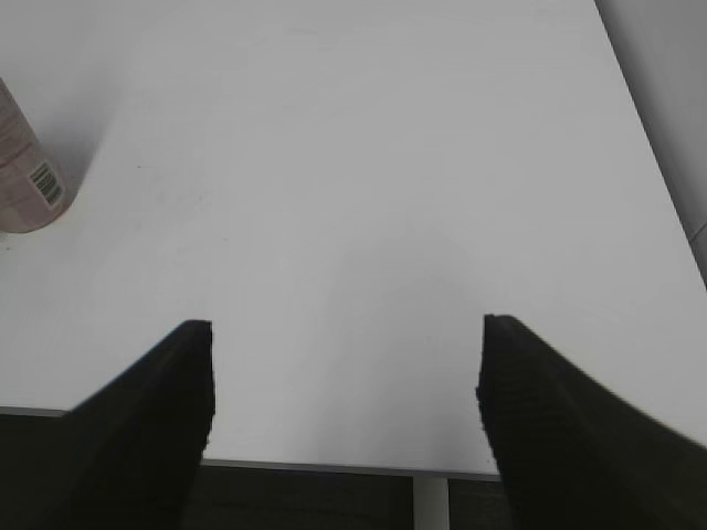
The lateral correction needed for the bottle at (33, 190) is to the left.
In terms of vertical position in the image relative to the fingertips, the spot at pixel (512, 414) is further down.
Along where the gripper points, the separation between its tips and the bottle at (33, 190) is 11.2 in.
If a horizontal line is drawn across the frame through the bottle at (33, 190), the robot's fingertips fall below it.
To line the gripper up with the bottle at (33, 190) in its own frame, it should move 8.9 in to the left and 2.2 in down.
